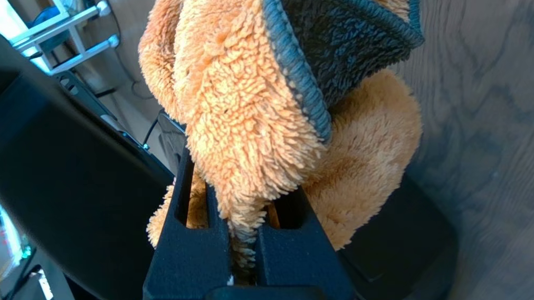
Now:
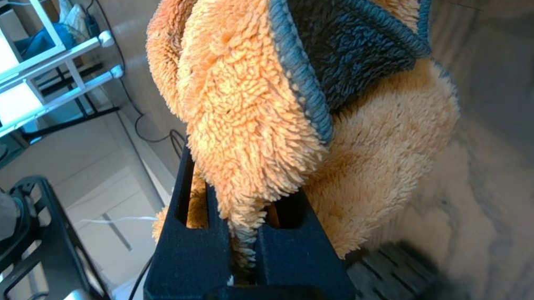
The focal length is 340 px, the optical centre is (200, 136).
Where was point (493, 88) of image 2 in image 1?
out of view
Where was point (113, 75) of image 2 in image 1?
[110, 43]
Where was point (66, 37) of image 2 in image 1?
hidden
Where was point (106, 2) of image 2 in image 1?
out of view
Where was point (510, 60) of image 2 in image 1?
out of view
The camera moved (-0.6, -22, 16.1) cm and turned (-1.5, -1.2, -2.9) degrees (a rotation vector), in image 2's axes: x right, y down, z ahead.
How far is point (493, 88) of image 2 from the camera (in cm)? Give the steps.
Same point in image 1: out of view, so can't triangulate
Depth ≈ 21.0 cm
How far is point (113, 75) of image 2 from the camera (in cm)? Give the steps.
Same point in image 1: (110, 43)
Lens distortion: small
Corrected for the turn = (110, 43) rotated by (1.5, 1.2, 2.9) degrees = (122, 30)
Shift in y = 30 − 75 = -45 px
Pixels from centre = 30 − 136 = -106 px
Depth = (focal length × move down − pixels from centre × move ahead) / shift = (340 × (-22) − (-106) × 16.1) / (-45) = (-7480 − (-1706.6)) / (-45) = -5773.4 / (-45) = 128.3 cm
